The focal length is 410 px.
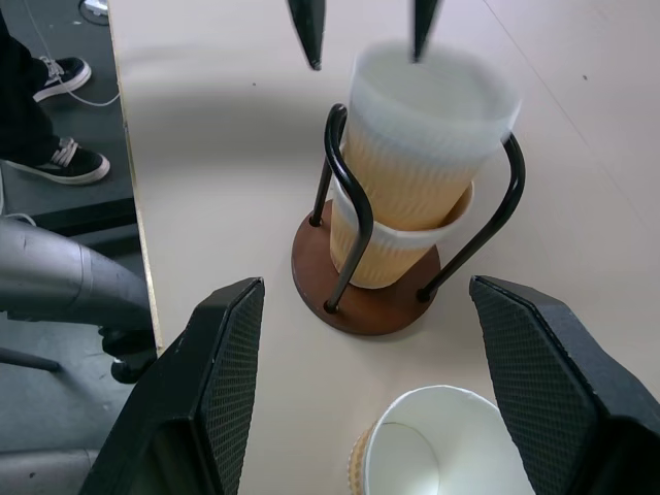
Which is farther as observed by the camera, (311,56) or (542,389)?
(311,56)

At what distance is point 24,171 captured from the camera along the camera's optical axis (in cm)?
110.3

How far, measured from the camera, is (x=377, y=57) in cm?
16.0

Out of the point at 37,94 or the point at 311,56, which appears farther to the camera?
the point at 37,94

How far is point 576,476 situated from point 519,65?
0.465m

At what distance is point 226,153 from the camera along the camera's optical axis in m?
0.319

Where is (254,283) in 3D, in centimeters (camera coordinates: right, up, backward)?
(-1.7, -0.9, -10.1)

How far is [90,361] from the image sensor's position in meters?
0.932

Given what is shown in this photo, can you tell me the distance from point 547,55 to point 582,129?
107 mm

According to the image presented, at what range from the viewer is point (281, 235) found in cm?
29.5

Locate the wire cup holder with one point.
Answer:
(356, 294)

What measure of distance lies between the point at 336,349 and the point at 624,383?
21.0 centimetres

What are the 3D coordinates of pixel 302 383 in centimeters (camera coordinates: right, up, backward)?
(-1.3, -8.3, -25.1)

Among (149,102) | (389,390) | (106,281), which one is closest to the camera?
(389,390)

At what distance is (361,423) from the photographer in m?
0.246

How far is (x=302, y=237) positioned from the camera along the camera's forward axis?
28.8 centimetres

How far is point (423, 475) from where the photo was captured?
0.232 metres

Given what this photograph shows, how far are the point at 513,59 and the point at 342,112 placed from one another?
34.4cm
